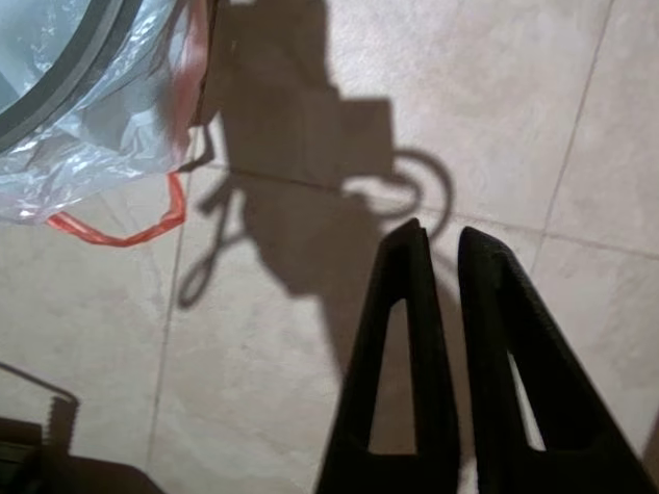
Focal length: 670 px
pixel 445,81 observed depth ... 54 cm
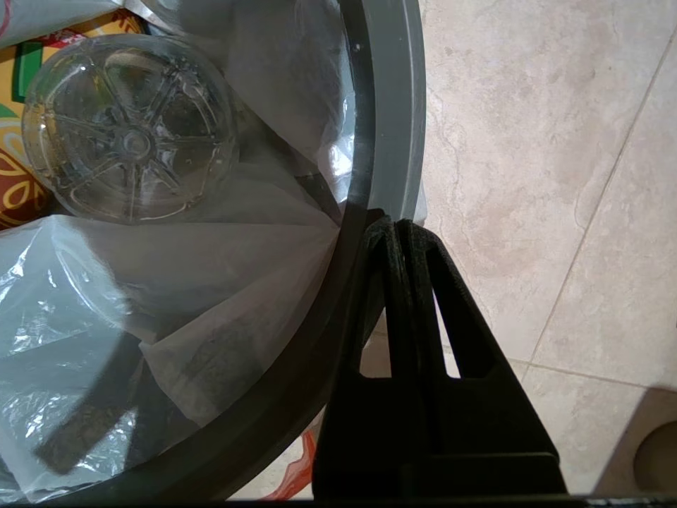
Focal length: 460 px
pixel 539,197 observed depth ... 44 cm
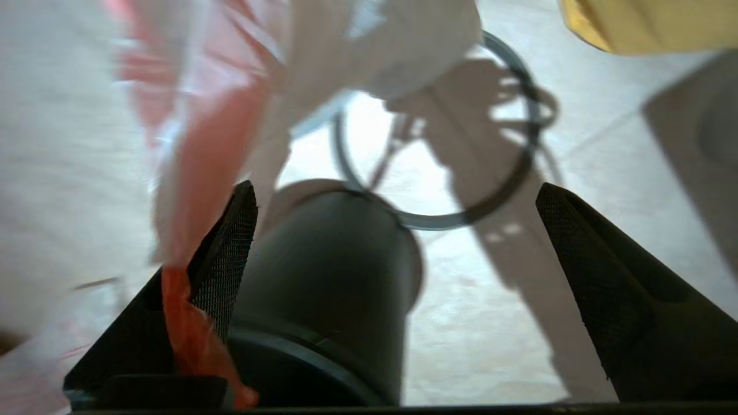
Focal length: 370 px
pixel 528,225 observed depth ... 51 cm
